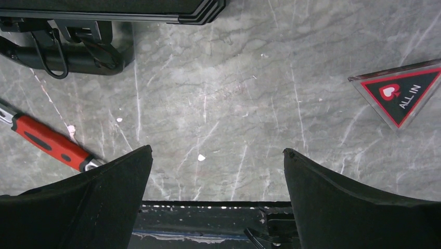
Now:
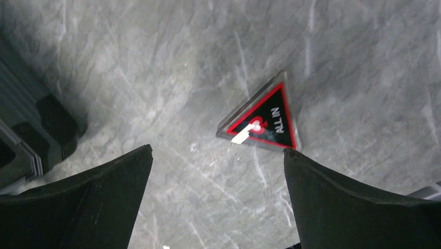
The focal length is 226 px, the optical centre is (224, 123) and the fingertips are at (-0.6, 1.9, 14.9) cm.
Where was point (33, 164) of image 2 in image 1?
[202, 5]
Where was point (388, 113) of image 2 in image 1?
out of view
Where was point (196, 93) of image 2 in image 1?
[362, 34]
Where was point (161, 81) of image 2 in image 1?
[343, 4]
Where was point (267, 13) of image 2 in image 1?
out of view
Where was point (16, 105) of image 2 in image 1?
out of view
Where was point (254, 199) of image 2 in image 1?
[320, 151]
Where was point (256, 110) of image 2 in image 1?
[399, 79]
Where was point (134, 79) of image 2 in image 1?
out of view
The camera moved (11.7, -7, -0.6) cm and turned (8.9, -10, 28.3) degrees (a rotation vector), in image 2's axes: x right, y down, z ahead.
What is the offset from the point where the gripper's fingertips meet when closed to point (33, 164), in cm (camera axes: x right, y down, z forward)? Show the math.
Same point in image 1: (202, 5)
Lens distortion: small
Without the rotation = (202, 5) rotated by (-8.9, 10, -28.3) degrees = (199, 60)
Parallax in x = 199 − 33 = 166 px
Pixels from centre = 199 − 224 = -25 px
Depth = (focal length × move right − pixels from centre × move ahead) ÷ parallax = (226 × 11.7 − (-25) × (-0.6)) ÷ 166 = (2644.2 − 15) ÷ 166 = 2629.2 ÷ 166 = 15.8 cm
Right of the camera ≈ -13.6 cm
Down from the camera ≈ 2.9 cm
Offset = (right, down, depth) − fingertips = (-13.6, 2.9, 15.8) − (-0.6, 1.9, 14.9) = (-13.0, 1.0, 0.9) cm
Between the fingers? no
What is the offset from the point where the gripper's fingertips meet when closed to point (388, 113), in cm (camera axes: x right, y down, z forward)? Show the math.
Same point in image 1: out of view, so can't triangulate
Depth ≈ 16.0 cm
Right of the camera ≈ 11.8 cm
Down from the camera ≈ -0.7 cm
Offset = (right, down, depth) − fingertips = (11.8, -0.7, 16.0) − (-0.6, 1.9, 14.9) = (12.4, -2.6, 1.1) cm
Between the fingers? no
